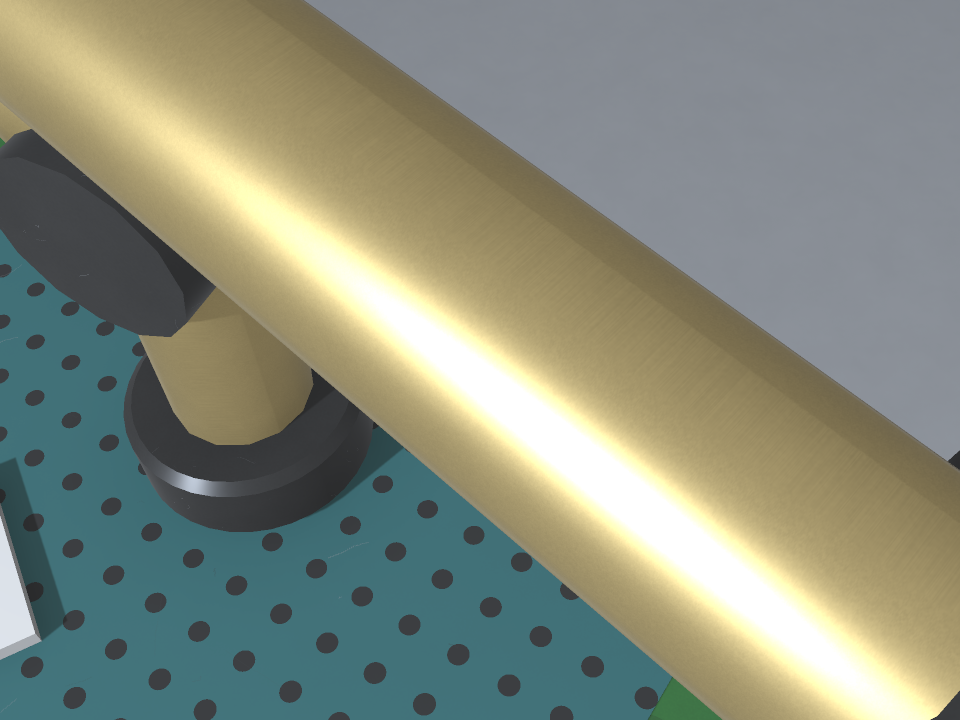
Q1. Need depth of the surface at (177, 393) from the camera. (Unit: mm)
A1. 425 millimetres.

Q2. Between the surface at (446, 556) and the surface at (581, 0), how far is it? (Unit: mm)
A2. 1440 millimetres.

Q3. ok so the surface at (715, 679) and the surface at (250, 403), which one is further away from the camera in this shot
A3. The surface at (250, 403).

